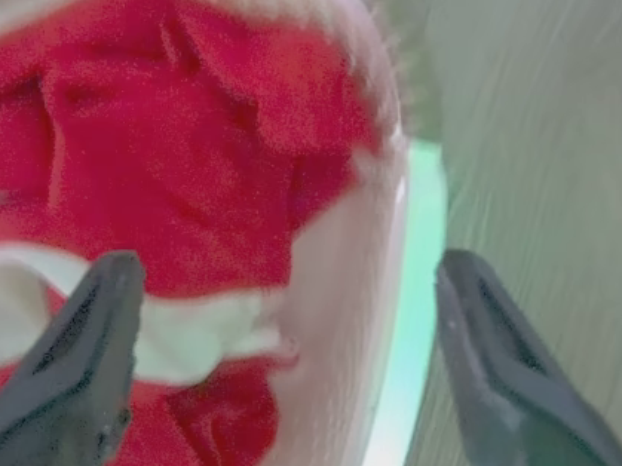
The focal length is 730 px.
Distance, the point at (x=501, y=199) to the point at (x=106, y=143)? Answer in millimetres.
177 millimetres.

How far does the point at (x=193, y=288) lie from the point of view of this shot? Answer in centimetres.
29.6 centimetres.

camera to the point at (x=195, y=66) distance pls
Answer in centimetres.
27.5 centimetres.

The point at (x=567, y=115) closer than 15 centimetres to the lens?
No.

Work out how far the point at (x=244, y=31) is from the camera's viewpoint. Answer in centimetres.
26.1 centimetres.

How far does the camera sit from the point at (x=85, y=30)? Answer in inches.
10.8 inches.

